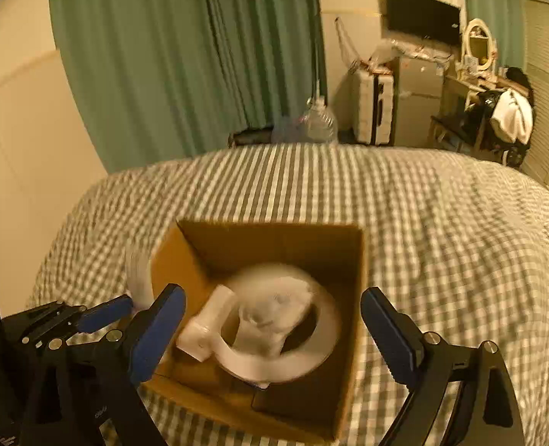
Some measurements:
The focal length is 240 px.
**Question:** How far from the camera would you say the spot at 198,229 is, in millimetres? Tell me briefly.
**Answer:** From where the picture was taken, the spot at 198,229 is about 263 mm away.

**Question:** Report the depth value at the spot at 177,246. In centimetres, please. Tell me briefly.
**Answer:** The spot at 177,246 is at a depth of 25.8 cm.

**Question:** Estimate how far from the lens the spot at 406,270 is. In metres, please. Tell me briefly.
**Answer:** The estimated depth of the spot at 406,270 from the camera is 0.259 m.

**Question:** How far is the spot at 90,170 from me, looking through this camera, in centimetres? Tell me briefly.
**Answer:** In camera coordinates, the spot at 90,170 has a depth of 59.9 cm.

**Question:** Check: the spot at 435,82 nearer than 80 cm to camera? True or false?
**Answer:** False.

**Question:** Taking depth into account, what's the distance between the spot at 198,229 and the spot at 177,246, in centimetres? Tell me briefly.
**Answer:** The real-world distance between the spot at 198,229 and the spot at 177,246 is approximately 3.3 cm.

